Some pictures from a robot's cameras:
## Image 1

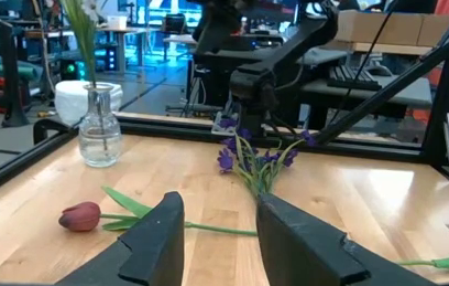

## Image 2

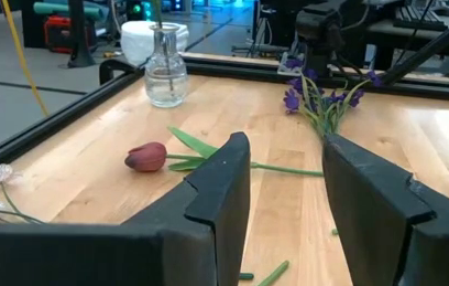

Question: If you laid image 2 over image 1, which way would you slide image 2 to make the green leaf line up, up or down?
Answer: down

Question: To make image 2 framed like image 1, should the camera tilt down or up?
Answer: up

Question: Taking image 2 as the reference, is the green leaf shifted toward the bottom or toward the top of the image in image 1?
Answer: toward the bottom

